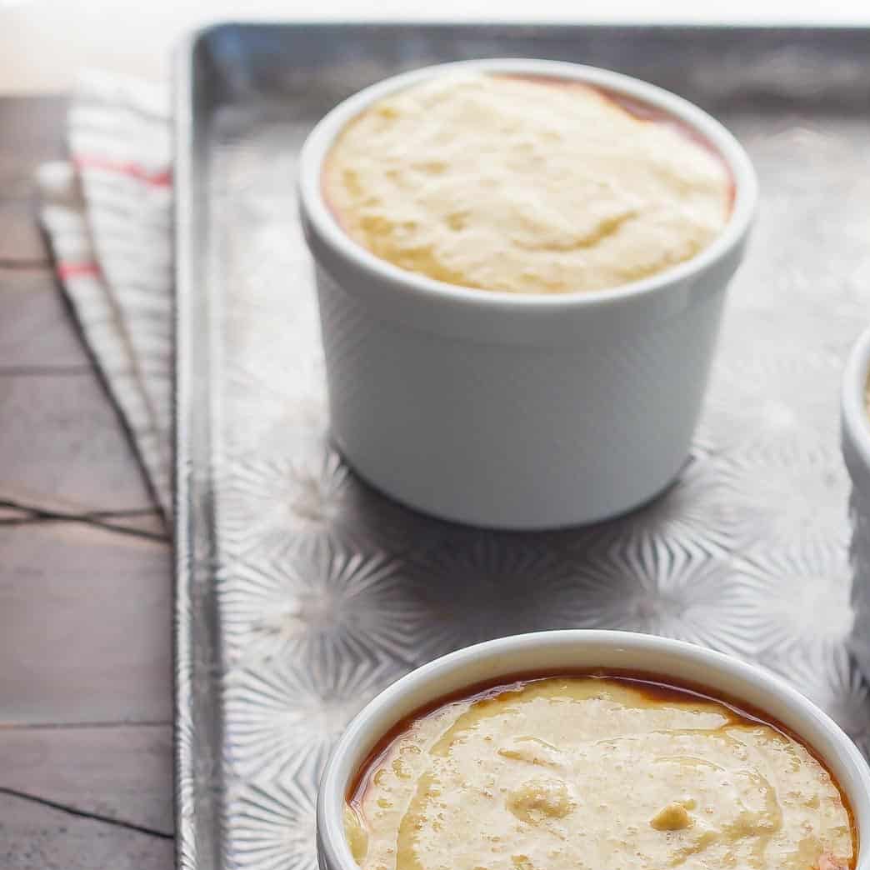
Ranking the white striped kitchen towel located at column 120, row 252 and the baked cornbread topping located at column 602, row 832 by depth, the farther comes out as the white striped kitchen towel.
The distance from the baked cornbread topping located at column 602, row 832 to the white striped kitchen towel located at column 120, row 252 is 30.7 cm.
